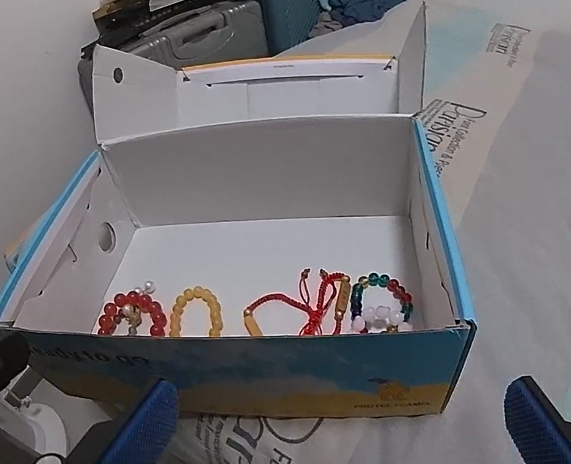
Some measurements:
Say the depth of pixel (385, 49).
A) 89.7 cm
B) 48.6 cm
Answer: A) 89.7 cm
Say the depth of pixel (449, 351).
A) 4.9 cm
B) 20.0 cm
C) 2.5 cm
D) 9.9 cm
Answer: B) 20.0 cm
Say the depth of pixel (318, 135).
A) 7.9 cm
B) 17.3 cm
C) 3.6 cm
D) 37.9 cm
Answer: D) 37.9 cm
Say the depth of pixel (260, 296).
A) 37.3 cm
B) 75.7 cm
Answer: A) 37.3 cm
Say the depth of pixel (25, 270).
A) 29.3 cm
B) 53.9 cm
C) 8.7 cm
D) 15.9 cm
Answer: A) 29.3 cm
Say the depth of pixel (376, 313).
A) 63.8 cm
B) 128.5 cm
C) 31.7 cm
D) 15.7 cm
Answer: C) 31.7 cm
